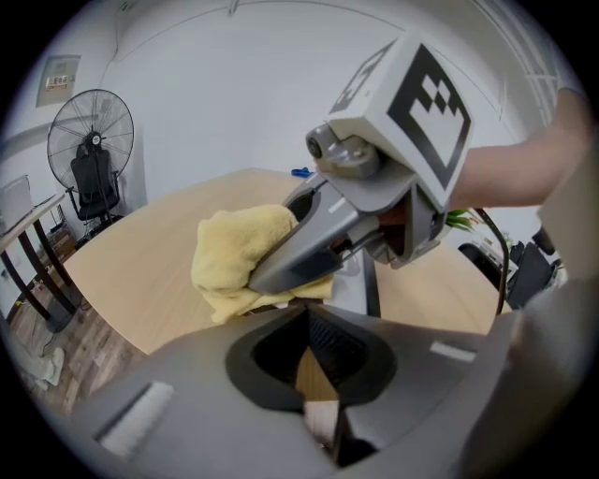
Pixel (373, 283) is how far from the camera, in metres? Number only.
0.164

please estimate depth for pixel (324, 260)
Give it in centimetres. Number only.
9.8

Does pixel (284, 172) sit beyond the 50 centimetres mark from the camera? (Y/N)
Y

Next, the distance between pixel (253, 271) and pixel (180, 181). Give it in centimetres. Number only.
142.0

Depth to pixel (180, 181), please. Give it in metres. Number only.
0.958

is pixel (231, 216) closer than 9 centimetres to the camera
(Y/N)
N

